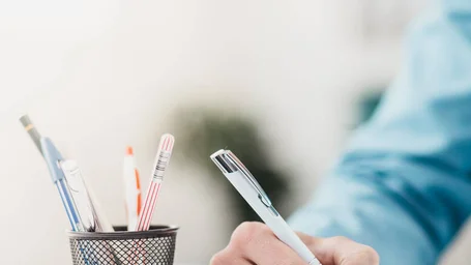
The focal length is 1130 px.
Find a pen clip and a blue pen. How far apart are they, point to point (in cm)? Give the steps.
Pen clip: at (244, 172), depth ≈ 71.3 cm
Blue pen: at (76, 225), depth ≈ 74.8 cm
Offset in the image plane ≈ 11.8 cm
Depth offset = 74.8 − 71.3 = 3.5 cm
Distance = √(offset in the image plane² + depth offset²) = √(11.8² + 3.5²) = 12.3 cm
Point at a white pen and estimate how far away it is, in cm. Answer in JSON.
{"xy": [265, 207], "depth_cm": 72.8}
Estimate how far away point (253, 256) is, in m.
0.76
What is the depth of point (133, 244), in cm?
73.3
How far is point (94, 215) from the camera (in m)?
0.75
